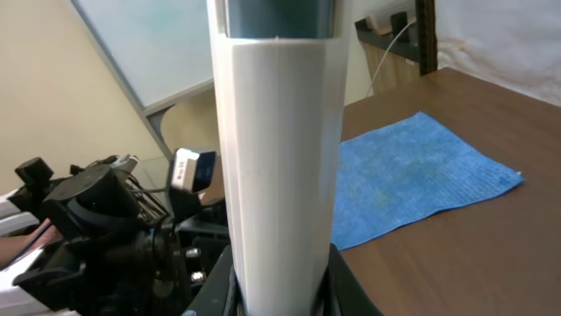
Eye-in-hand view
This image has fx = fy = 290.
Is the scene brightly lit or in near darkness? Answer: Fairly well lit, with soft indoor light
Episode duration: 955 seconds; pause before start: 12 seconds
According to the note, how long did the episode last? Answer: The episode lasted 955 seconds.
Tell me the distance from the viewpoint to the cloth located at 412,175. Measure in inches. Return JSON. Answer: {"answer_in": 20.6}
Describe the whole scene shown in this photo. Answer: A tall white object with a dark band near its top stands close to the camera in the middle of the view. Behind it, a blue cloth lies on a brown tabletop, and black mechanical equipment fills the lower left. Pale walls or panels are in the background.
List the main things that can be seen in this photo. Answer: White object, blue cloth, brown table, black mechanical equipment, pale panels
